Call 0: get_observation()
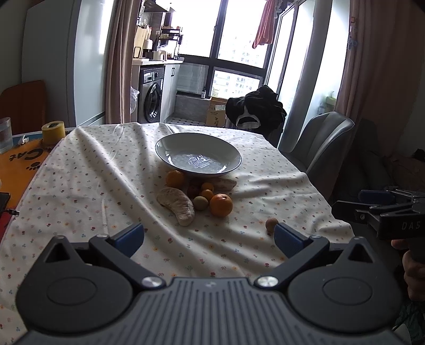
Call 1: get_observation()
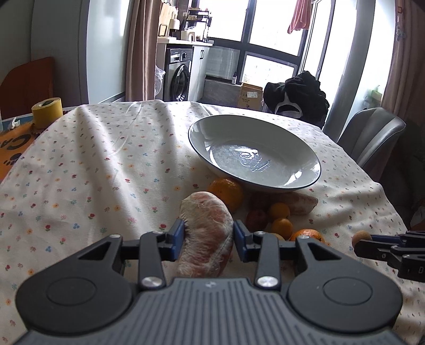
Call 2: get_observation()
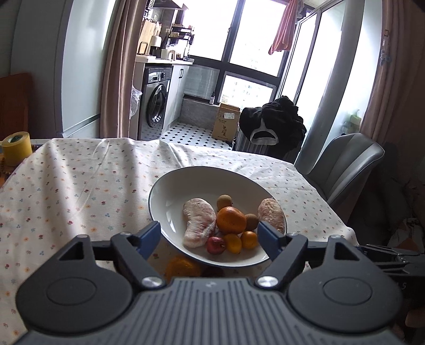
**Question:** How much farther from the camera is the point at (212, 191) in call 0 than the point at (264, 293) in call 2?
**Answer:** 13.5 inches.

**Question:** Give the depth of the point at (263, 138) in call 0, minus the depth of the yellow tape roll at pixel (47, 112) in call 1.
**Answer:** 17.1 inches.

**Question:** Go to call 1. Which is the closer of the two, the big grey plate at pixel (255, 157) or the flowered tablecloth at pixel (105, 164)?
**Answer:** The flowered tablecloth.

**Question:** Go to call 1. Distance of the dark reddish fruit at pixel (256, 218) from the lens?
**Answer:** 7.9 inches.

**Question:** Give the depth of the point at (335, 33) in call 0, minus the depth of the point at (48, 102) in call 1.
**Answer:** 23.1 inches.

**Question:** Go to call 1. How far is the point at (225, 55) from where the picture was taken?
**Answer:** 96.8 inches.

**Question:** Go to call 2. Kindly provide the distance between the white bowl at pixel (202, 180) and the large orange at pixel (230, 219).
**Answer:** 4.2 inches.

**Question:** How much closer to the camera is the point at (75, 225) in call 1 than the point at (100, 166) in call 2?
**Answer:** 7.2 inches.

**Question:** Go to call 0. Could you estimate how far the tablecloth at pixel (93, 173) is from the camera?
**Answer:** 15.1 inches.

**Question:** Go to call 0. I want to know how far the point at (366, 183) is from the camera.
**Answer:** 45.2 inches.

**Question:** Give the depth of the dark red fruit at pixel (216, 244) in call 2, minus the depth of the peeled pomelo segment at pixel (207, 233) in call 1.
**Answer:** 4.8 inches.

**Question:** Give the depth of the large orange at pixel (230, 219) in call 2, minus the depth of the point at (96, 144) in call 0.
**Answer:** -8.0 inches.

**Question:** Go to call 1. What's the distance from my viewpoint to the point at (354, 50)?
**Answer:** 31.8 inches.

